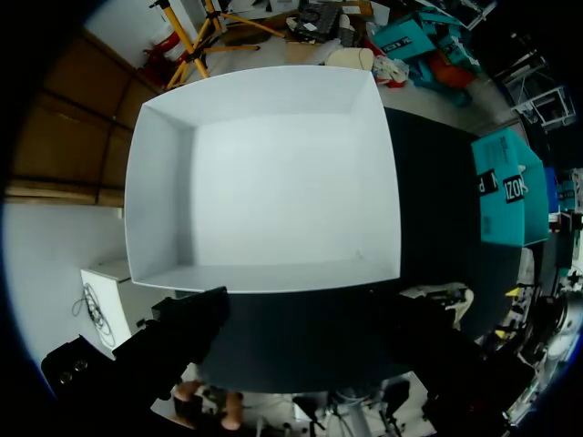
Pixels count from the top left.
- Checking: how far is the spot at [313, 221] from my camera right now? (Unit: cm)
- Roughly 34.4 cm.
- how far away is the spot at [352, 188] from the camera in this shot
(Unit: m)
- Roughly 0.344 m.
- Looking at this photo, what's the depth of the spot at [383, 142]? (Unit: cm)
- Roughly 21.8 cm.
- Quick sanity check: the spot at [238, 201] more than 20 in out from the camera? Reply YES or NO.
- NO.
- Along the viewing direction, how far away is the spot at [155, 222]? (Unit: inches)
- Roughly 10.9 in.
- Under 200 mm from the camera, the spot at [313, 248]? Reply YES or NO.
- NO.
